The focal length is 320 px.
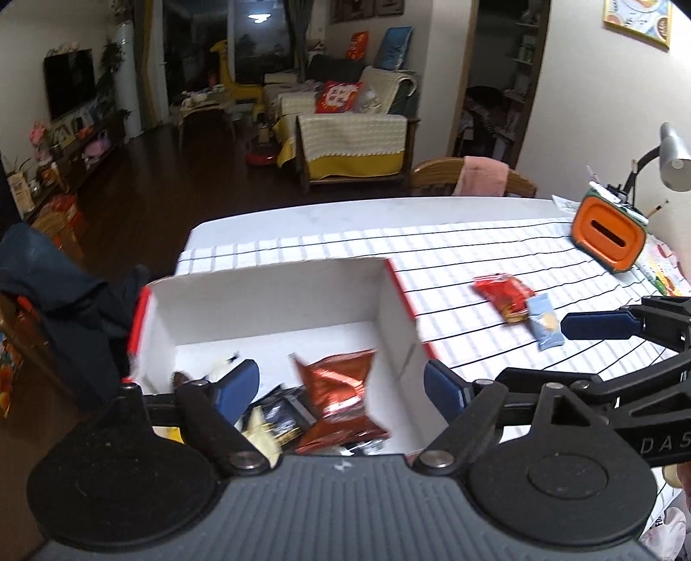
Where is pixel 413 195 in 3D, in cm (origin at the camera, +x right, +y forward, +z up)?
(19.4, 84.5, 25.4)

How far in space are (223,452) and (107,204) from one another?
2842mm

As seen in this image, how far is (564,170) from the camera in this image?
1.020 meters

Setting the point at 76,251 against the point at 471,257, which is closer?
the point at 471,257

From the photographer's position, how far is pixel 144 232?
70.58 inches

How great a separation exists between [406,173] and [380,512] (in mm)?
2317

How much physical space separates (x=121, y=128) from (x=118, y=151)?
0.366 meters

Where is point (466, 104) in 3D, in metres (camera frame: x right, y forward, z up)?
(1.471, 3.204, 2.197)

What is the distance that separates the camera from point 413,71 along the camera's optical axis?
1864 mm

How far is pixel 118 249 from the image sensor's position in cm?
165.9

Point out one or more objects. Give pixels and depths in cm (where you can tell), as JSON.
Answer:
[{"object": "copper-red foil packet", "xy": [341, 389], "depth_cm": 27.7}, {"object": "desk lamp", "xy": [672, 157]}, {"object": "red snack packet", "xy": [503, 293], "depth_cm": 44.3}, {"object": "light blue packet", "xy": [545, 322], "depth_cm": 40.4}, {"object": "pink towel", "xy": [480, 174], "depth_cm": 85.6}]

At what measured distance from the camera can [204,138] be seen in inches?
122.26

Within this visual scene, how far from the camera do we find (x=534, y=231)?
645 mm

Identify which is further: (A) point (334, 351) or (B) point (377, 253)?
(B) point (377, 253)

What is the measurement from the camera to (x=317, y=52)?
3707 mm

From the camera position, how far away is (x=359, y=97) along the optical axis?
208.0 centimetres

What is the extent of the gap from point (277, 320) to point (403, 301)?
0.495 ft

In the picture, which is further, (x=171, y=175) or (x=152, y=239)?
(x=171, y=175)
